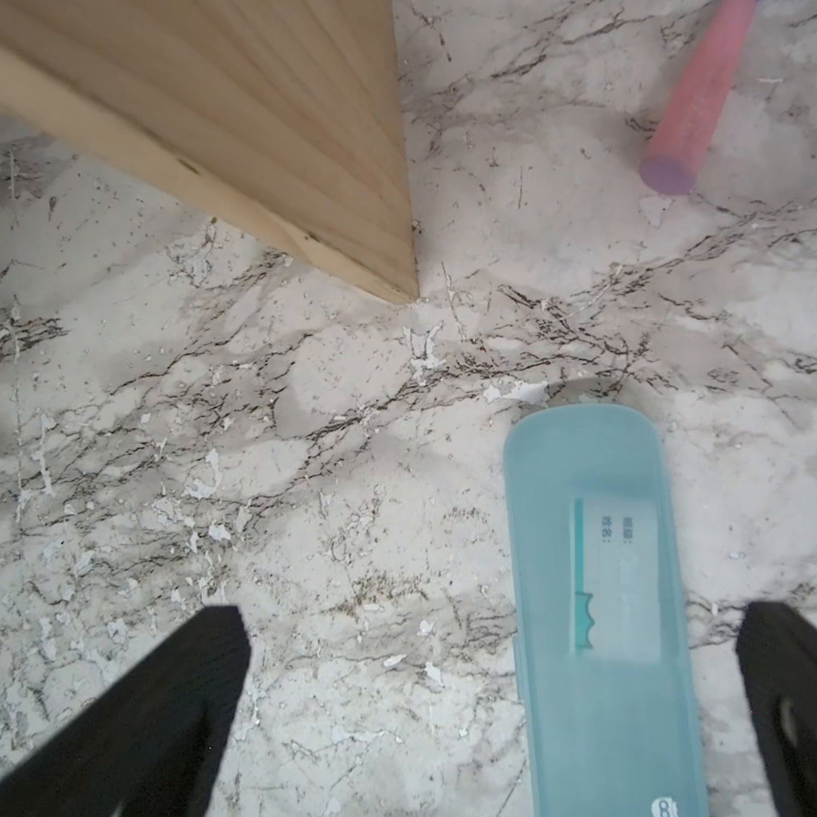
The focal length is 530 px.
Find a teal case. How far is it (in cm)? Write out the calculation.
Location: (603, 649)
Edges: (518, 625), (683, 605)
Apparent span = sqrt((683 - 518)^2 + (625 - 605)^2) = 166 px
True span ≈ 7.4 cm
Depth = focal length * true span / apparent span = 530 * 7.4 / 166 = 23.6 cm
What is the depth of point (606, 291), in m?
0.27
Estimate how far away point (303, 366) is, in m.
0.29
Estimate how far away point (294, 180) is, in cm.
15.2
